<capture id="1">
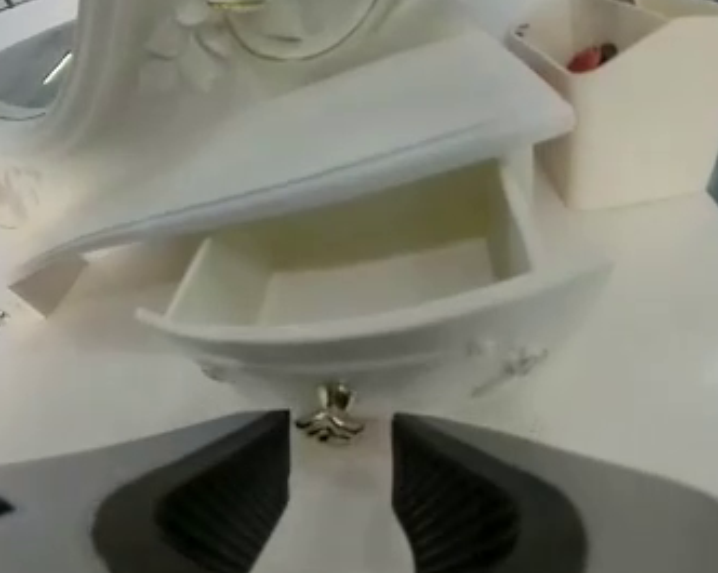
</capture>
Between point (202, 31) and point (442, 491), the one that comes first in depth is point (442, 491).
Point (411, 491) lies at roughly 9.6 centimetres from the camera.
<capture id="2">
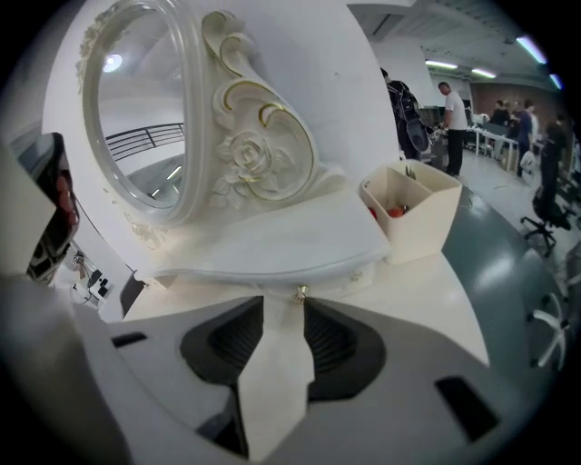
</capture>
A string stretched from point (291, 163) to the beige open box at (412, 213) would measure 17.0 centimetres.
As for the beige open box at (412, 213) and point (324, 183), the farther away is point (324, 183).
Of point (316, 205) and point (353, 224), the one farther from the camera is point (316, 205).
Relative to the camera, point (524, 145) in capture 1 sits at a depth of 10.1 centimetres.
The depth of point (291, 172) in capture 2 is 19.8 centimetres.
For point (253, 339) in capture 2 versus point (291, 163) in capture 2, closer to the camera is point (253, 339) in capture 2.
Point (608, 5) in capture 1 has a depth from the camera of 12.5 centimetres.
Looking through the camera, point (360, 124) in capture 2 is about 15.7 centimetres away.
